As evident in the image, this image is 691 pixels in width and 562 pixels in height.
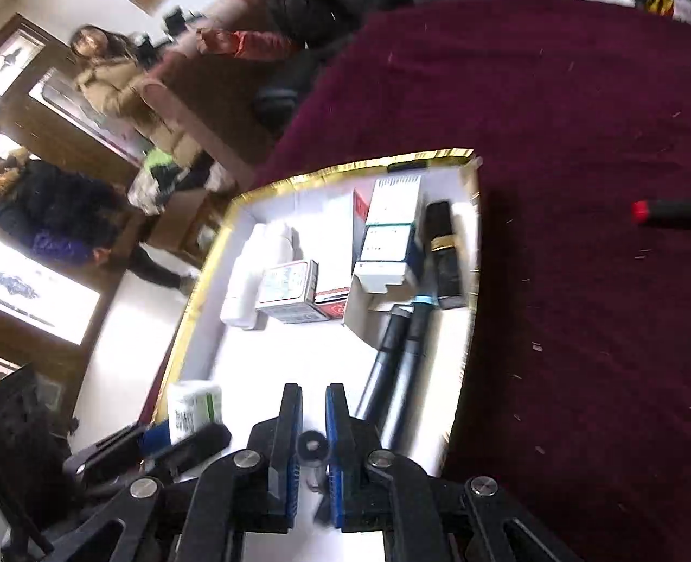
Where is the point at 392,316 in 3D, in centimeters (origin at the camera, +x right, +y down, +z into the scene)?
(2.8, 2.0, 19.3)

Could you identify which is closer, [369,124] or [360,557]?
[360,557]

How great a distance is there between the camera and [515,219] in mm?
194

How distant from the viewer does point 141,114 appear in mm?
1039

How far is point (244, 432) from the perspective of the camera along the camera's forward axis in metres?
0.223

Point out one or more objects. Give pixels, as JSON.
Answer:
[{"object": "thin dark pen", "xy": [310, 449]}, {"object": "dark red tablecloth", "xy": [598, 170]}, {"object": "red-capped marker", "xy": [690, 210]}]

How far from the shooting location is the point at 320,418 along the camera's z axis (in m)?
0.196

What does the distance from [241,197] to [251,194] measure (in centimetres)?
1.4

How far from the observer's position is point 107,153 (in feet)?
6.640

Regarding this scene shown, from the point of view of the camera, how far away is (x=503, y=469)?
13.6cm

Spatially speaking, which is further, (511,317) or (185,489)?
(511,317)

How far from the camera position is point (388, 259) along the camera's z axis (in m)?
0.185

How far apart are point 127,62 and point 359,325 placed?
1.430m

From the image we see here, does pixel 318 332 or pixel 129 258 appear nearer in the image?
pixel 318 332

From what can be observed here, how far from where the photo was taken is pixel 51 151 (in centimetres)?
161.7

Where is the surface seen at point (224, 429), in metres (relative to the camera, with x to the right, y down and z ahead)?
(-0.065, 0.080, 0.160)

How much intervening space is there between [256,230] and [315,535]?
0.252 meters

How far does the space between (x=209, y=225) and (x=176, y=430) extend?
1.193 m
